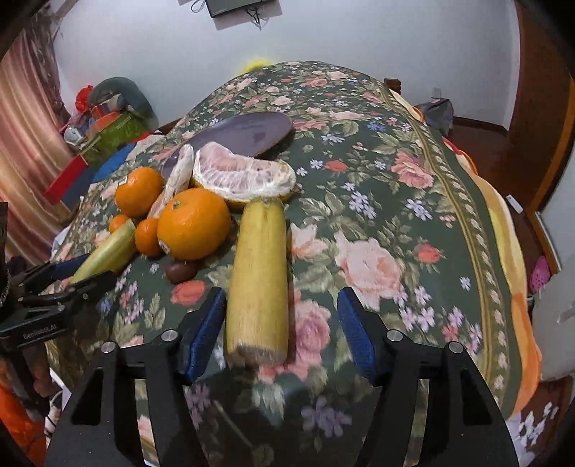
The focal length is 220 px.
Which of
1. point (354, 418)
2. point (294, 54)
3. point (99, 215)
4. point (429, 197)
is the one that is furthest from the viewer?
point (294, 54)

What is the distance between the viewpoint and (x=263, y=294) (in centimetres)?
10.7

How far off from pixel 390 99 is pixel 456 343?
490 millimetres

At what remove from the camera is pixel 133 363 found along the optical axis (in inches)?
2.17

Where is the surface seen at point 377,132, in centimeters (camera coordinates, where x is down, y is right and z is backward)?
(-14.1, 12.9, -25.3)

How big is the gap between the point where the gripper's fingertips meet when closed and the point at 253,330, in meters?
0.037

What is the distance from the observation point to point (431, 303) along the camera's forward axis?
124mm

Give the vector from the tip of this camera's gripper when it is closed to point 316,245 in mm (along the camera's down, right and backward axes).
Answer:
(-32, 24, -27)

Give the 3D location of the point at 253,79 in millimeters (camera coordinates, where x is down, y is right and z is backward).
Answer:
(-437, -74, -495)

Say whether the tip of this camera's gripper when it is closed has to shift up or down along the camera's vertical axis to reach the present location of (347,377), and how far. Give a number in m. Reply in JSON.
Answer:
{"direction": "down", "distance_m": 0.040}

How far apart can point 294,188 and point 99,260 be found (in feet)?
0.681

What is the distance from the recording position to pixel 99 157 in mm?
1143

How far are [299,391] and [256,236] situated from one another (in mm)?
93

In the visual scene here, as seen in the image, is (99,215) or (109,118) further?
(109,118)

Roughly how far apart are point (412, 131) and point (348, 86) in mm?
267

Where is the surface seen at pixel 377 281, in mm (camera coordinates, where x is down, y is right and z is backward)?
(29, 65, -137)

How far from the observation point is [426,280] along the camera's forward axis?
0.136 m

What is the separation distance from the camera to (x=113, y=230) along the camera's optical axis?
206mm

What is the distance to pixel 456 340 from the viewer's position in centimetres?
10.3

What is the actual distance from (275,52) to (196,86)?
590 mm

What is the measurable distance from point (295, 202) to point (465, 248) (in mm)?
156

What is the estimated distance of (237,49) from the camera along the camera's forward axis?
1002mm

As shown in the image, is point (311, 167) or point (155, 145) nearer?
point (311, 167)

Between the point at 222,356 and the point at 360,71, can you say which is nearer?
the point at 222,356

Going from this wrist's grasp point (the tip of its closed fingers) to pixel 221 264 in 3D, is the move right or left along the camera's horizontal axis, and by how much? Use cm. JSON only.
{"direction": "left", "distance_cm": 4.6}

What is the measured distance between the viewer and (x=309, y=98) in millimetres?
380

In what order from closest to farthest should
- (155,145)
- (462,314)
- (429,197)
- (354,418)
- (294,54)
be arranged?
1. (354,418)
2. (462,314)
3. (429,197)
4. (155,145)
5. (294,54)
